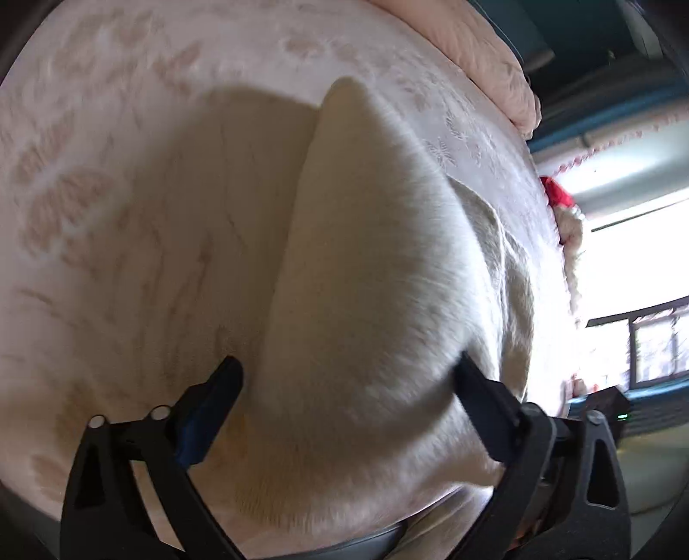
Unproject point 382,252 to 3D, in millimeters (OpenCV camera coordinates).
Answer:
(15, -12, 107)

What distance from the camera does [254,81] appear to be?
0.481 ft

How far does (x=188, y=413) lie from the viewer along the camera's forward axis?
0.205 ft

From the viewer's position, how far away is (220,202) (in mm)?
120

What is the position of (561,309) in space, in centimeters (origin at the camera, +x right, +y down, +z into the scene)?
(66.0, 8.4, 60.0)

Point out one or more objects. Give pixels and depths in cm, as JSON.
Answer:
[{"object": "bed", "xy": [129, 194], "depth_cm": 9.1}, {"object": "cream knit garment", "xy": [366, 302], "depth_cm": 10.1}]

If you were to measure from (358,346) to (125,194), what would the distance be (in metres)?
0.129

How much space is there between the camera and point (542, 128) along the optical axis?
117.9 centimetres

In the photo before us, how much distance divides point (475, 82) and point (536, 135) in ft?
3.156

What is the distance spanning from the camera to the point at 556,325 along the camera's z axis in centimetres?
51.4

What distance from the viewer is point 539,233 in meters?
0.560

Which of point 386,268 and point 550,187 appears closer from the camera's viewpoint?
point 386,268

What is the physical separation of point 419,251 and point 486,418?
0.074 m

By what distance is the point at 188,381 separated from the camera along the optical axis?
9.7 centimetres

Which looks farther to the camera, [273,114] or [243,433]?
[273,114]

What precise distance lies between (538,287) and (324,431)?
533mm

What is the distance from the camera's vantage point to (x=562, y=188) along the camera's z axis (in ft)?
4.307

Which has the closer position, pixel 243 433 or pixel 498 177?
pixel 243 433
